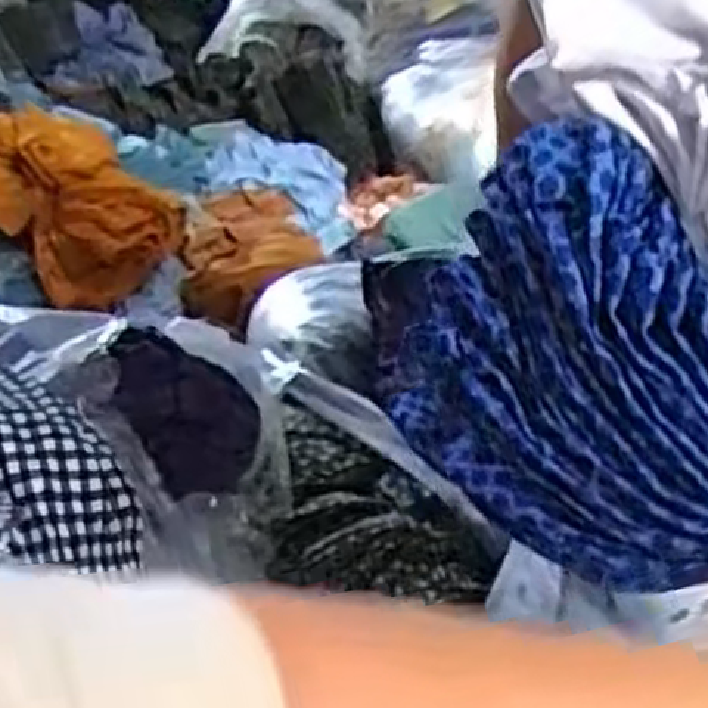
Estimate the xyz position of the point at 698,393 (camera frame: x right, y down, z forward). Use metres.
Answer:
(0.150, 0.018, 0.515)

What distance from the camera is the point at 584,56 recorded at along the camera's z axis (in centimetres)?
60.3

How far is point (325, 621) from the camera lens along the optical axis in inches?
14.37

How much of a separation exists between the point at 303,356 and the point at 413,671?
103.6 cm

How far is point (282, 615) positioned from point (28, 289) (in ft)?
4.554

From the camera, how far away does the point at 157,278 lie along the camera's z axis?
173.0cm

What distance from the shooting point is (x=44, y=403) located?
3.524ft

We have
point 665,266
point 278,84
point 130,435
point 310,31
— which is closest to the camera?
point 665,266

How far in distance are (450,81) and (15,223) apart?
3.345 ft

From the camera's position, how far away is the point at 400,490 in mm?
1202

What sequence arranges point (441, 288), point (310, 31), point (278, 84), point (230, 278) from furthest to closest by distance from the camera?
point (310, 31) > point (278, 84) > point (230, 278) > point (441, 288)

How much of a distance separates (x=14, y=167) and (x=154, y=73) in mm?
1138

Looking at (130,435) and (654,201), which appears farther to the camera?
(130,435)

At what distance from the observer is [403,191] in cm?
203.9

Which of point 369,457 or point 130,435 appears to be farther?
point 369,457

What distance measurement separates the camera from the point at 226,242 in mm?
1825

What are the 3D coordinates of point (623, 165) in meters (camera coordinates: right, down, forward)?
(0.120, -0.084, 0.540)

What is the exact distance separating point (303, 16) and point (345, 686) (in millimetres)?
2633

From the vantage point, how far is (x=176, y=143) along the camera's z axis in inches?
84.54

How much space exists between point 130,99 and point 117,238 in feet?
3.550

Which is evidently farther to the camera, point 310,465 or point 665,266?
point 310,465

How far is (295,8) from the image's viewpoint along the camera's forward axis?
2847 millimetres

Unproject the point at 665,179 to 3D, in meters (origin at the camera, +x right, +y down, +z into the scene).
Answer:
(0.145, -0.081, 0.562)
